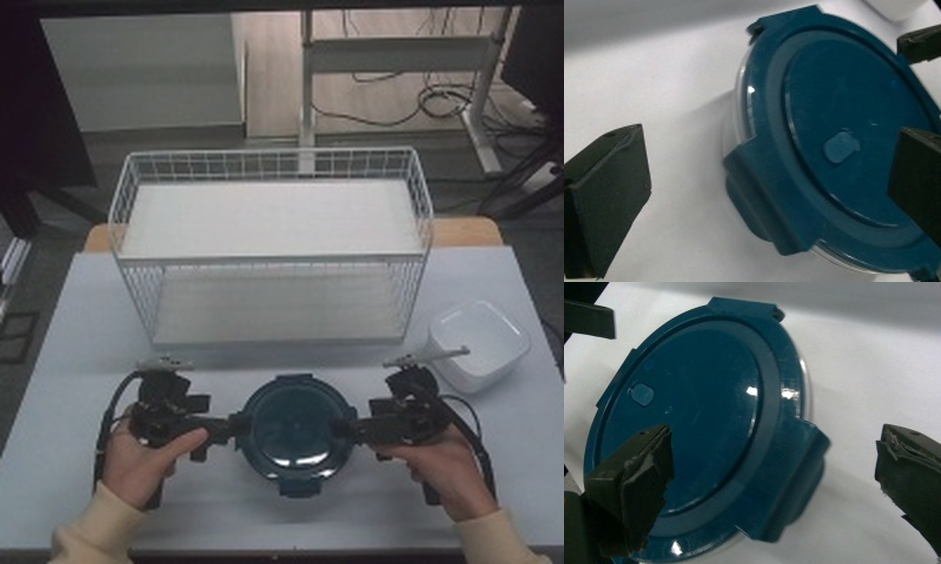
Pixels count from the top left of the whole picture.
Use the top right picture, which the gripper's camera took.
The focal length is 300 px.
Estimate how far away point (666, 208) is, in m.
0.16
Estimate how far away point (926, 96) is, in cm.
19.0
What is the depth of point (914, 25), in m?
0.39
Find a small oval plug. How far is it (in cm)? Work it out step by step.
Location: (841, 149)
Edge pixels: (834, 137), (847, 156)
Apparent size = sqrt((847 - 834)^2 + (156 - 137)^2) = 23 px
Real size ≈ 1.1 cm
Depth = focal length * real size / apparent size = 300 * 1.1 / 23 = 14.3 cm
